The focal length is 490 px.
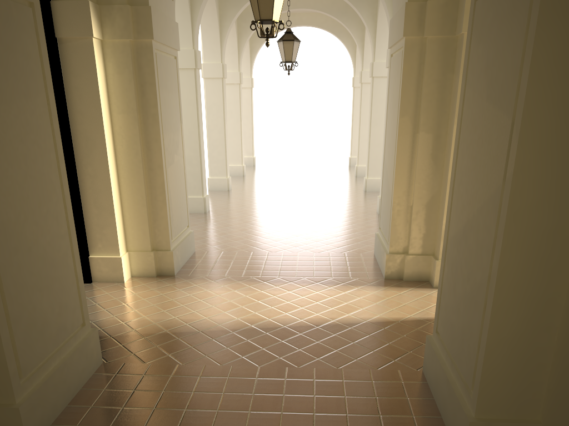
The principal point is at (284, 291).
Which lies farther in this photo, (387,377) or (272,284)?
(272,284)

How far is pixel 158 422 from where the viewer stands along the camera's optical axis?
436 cm

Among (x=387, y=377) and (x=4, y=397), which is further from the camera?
(x=387, y=377)

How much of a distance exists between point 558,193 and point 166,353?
420 cm

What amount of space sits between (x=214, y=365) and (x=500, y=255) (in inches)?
126

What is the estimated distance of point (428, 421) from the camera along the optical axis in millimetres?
4357

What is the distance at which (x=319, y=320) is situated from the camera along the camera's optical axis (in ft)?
21.1

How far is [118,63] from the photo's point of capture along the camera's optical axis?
23.1 feet

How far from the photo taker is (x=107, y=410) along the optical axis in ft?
14.9

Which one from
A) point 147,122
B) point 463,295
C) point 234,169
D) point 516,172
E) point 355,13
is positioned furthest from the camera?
point 234,169

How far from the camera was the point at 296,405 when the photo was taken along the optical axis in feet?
15.1

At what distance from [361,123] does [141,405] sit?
17.2 m

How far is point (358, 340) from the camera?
588 centimetres

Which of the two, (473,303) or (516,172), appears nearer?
(516,172)

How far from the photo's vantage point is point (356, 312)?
264 inches

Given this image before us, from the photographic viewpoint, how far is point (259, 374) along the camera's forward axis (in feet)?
16.9

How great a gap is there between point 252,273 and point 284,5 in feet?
46.7

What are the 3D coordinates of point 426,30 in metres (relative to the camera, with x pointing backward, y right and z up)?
(-6.65, 1.94, 3.55)

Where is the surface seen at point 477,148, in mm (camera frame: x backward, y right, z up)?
(-3747, 1483, 1096)

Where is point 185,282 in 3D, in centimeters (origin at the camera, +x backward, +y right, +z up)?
(-790, -161, 14)

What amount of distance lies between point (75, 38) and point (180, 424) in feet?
18.3

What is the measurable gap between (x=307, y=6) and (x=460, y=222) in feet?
56.2

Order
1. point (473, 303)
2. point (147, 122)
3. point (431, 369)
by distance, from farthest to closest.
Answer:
point (147, 122) → point (431, 369) → point (473, 303)
